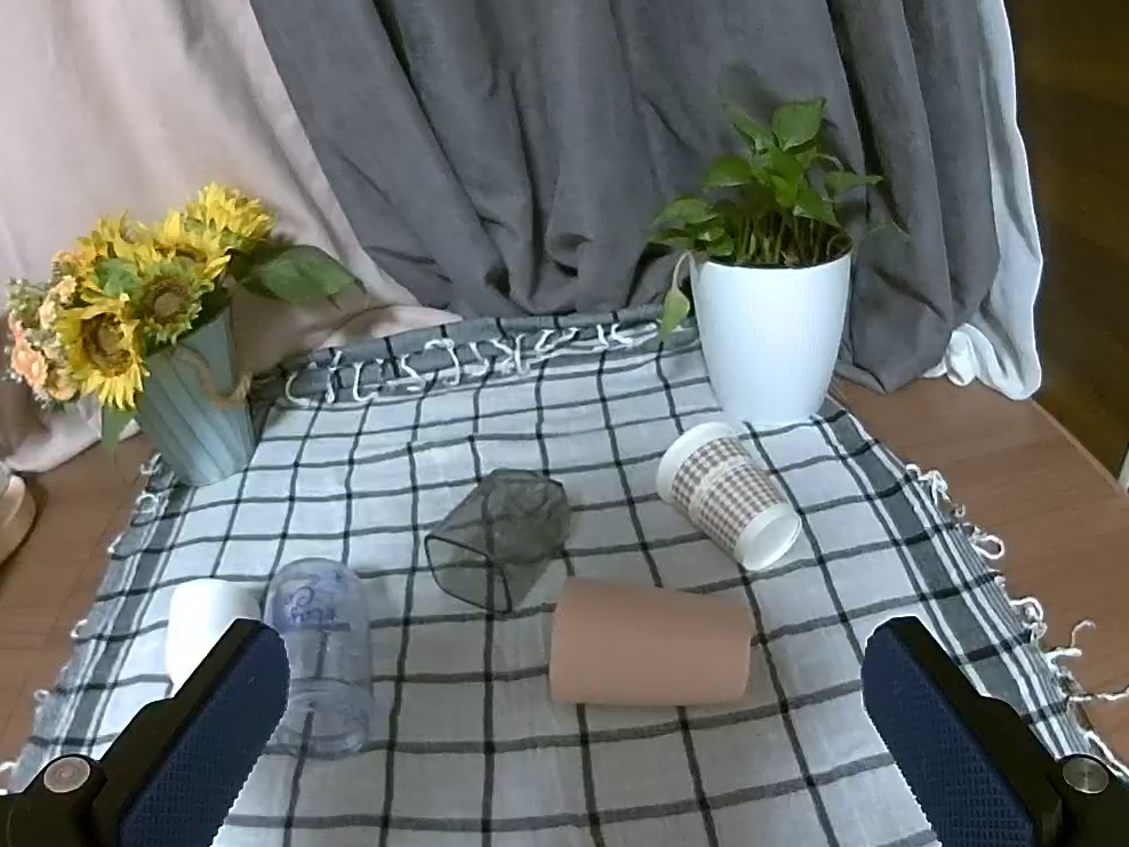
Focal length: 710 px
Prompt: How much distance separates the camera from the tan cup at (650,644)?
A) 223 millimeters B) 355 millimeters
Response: B

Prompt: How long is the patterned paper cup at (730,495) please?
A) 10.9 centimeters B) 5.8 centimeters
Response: A

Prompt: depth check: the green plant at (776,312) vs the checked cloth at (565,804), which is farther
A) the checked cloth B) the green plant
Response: B

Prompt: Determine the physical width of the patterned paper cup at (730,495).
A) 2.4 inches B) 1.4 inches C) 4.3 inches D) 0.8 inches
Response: A

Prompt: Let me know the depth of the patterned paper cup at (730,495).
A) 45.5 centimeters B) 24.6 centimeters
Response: A

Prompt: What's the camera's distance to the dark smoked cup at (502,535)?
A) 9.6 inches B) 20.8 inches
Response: B

